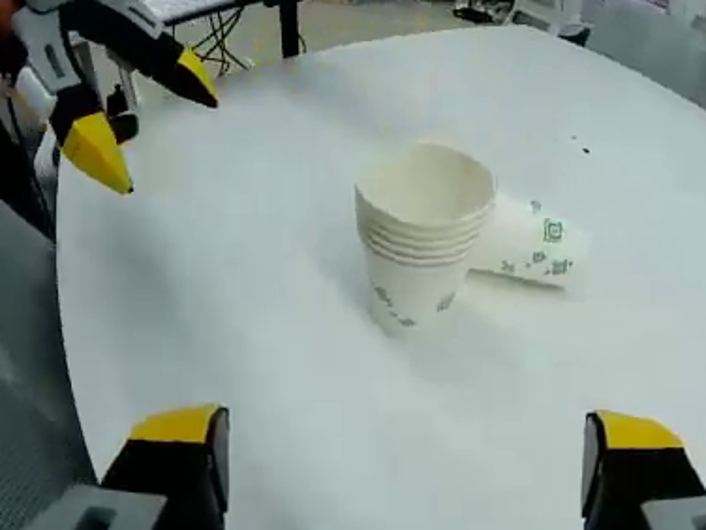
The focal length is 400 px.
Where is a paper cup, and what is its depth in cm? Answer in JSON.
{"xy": [528, 243], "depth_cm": 27.2}
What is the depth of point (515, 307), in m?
0.291
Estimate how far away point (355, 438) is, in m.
0.209
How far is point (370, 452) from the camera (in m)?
0.204
